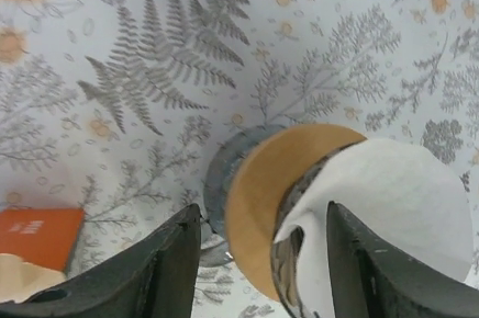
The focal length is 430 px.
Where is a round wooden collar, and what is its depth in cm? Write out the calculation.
Location: (279, 161)
Edge pixels: (239, 267), (318, 124)
Size in pixels = √((318 - 239)² + (267 - 124)²) = 163 px
True size ≈ 10.1 cm
Depth = focal length × true size / size in pixels = 430 × 10.1 / 163 = 26.6 cm
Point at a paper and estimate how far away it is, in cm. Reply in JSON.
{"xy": [401, 191], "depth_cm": 20.8}
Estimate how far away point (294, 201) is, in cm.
20.5
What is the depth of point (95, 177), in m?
0.327
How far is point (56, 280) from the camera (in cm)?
20.4
